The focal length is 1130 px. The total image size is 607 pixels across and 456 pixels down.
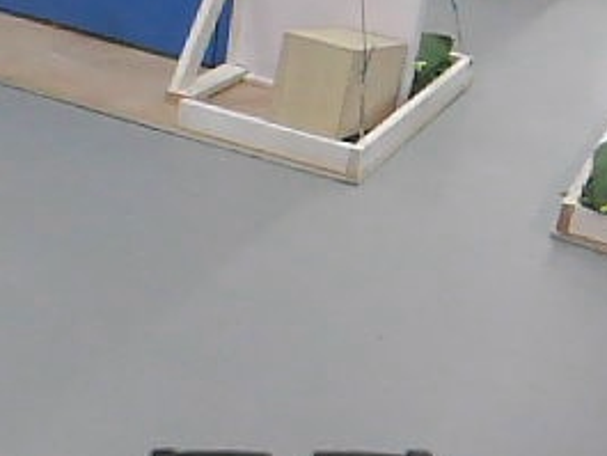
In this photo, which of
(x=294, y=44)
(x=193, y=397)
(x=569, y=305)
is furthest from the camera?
(x=294, y=44)

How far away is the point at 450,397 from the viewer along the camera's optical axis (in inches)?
80.38

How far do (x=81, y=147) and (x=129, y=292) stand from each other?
0.752 m

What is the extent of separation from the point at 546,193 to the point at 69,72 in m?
1.415

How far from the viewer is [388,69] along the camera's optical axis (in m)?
3.145

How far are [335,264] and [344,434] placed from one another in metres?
0.622

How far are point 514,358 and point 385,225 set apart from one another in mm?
591

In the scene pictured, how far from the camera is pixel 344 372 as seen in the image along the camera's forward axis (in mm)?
2062

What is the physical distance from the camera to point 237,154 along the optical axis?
2952 mm

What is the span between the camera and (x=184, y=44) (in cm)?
353.1

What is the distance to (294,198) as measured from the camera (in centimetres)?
276.0

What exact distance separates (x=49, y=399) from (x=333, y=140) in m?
1.268

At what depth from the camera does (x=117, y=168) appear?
2759 mm

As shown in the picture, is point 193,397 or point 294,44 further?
point 294,44

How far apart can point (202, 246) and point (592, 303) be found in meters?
0.857

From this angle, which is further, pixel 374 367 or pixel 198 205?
pixel 198 205

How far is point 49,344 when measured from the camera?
78.54 inches

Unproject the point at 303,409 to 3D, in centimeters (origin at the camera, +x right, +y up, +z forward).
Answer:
(-0.2, -30.9, 193.5)

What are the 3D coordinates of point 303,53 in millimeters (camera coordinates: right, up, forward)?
(-3, 446, 2884)

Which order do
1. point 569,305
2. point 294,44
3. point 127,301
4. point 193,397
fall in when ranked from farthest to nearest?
point 294,44 > point 569,305 > point 127,301 > point 193,397

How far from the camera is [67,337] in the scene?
201.9cm

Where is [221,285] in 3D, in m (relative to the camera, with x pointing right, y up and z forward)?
(-0.170, -0.115, 2.293)
